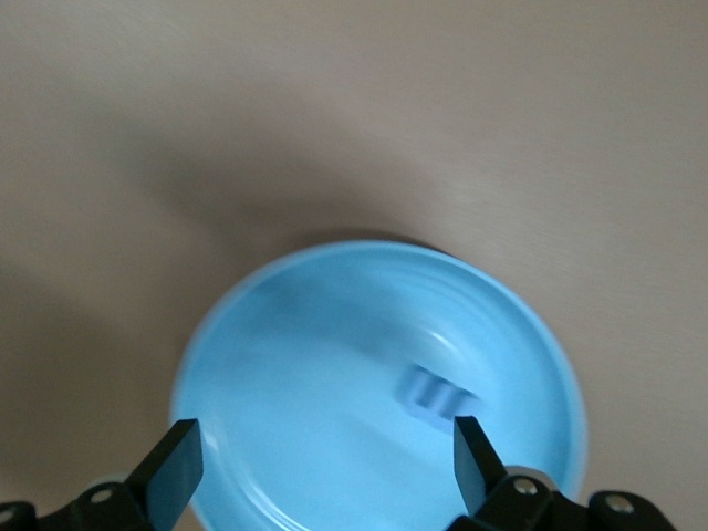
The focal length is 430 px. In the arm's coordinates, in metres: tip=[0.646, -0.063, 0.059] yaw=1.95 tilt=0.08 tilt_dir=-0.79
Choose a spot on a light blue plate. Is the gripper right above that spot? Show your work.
Light blue plate: at (328, 375)
Where the gripper would land: (343, 364)
Gap right in the picture: about -0.008 m
Gap up in the picture: about -0.007 m
Picture right, in the arm's axes = (cos(yaw), sin(yaw)) = (cos(1.95), sin(1.95)) = (-0.370, 0.929)
Picture up, in the arm's axes = (-sin(yaw), cos(yaw)) = (-0.929, -0.370)
Move = gap right * picture right + gap up * picture up = -0.008 * (-0.370, 0.929) + (-0.007) * (-0.929, -0.370) = (0.009, -0.005) m
New position = tip + move = (0.646, -0.063) + (0.009, -0.005) = (0.655, -0.068) m
Distance to move = sqrt(0.009^2 + (-0.005)^2) = 0.010 m
Lined up (within 0.02 m)? 0.010 < 0.02, so yes
